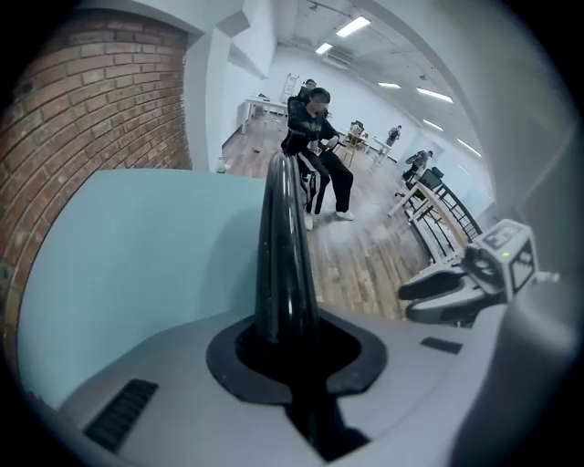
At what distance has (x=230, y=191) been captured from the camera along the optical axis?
365mm

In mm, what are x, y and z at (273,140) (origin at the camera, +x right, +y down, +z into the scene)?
(-399, -2048, 2689)

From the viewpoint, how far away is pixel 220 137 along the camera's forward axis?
4.066ft

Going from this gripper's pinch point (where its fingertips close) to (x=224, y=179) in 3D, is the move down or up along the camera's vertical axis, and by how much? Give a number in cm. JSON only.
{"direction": "up", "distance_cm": 22.3}

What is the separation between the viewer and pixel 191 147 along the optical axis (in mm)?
1011

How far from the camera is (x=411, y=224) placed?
2.30 metres

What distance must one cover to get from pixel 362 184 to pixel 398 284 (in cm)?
208.2

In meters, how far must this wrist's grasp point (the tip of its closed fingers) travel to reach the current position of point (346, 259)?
1.35

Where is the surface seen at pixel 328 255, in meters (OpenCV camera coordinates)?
(0.363, 0.214, 1.302)

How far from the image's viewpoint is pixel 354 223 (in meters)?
1.72

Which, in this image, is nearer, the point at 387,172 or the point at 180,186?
the point at 180,186

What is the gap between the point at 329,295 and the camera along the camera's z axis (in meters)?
1.06

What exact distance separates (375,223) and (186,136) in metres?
2.53

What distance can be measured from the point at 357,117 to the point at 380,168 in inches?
93.33

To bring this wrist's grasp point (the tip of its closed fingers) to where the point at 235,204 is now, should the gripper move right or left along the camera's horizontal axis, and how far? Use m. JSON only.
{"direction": "left", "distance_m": 0.153}

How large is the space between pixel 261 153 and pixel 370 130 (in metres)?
5.27

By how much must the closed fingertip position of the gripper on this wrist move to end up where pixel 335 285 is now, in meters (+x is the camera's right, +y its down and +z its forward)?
(0.373, 0.401, 1.018)

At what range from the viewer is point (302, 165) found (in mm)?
1238

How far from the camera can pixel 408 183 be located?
254.6 cm

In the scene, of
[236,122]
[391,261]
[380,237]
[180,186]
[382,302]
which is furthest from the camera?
[236,122]

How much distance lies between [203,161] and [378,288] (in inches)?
86.11

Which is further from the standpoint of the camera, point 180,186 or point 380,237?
point 380,237

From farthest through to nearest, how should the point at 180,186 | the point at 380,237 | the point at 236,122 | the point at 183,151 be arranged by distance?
the point at 236,122 > the point at 380,237 > the point at 183,151 > the point at 180,186

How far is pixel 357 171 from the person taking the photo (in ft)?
9.91

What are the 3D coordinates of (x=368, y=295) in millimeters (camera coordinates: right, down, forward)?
(726, 590, 1145)

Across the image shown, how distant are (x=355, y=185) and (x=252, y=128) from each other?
2941 mm

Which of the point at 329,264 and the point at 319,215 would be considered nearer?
the point at 329,264
